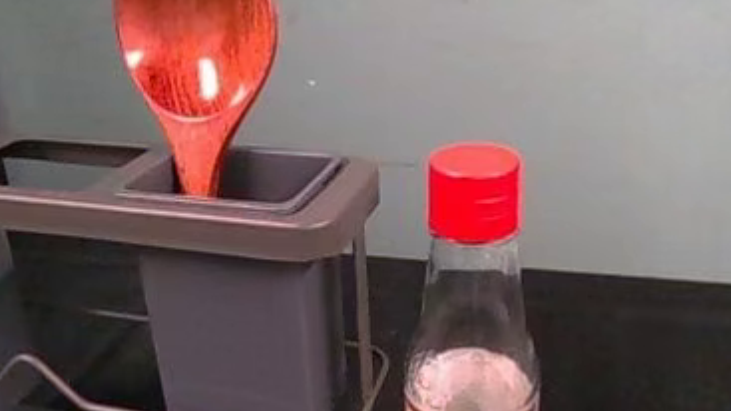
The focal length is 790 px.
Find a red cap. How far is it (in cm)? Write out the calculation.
Location: (475, 178)
Opposite edges: (429, 193), (518, 193)
Size in the image = 518 - 429 = 89 px
Real size ≈ 2.7 cm
Distance from the camera = focal length × real size / size in the image = 790 × 2.7 / 89 = 24.0 cm
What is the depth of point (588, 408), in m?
0.40
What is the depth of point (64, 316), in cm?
49.5
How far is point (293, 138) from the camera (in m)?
0.86
